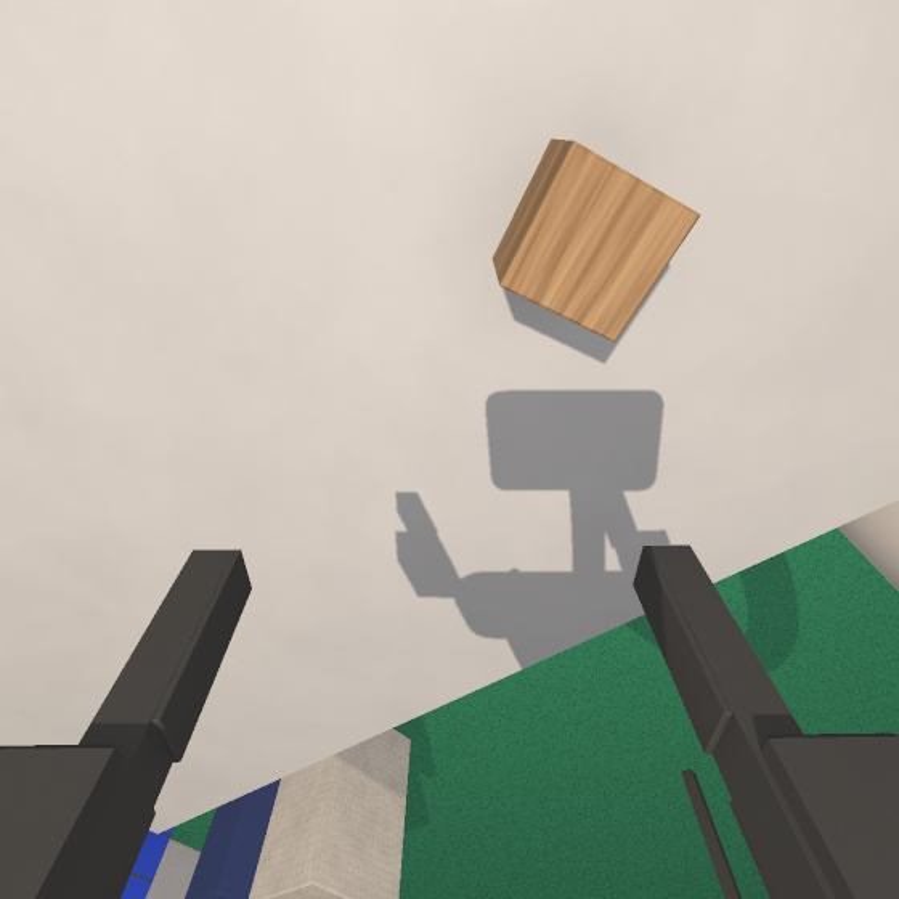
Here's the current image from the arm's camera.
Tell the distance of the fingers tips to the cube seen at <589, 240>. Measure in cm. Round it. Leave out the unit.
10
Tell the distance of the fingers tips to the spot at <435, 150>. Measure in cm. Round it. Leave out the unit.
14
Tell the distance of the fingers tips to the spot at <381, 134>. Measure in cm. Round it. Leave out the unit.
14
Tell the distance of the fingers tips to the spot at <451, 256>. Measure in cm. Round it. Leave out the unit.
12
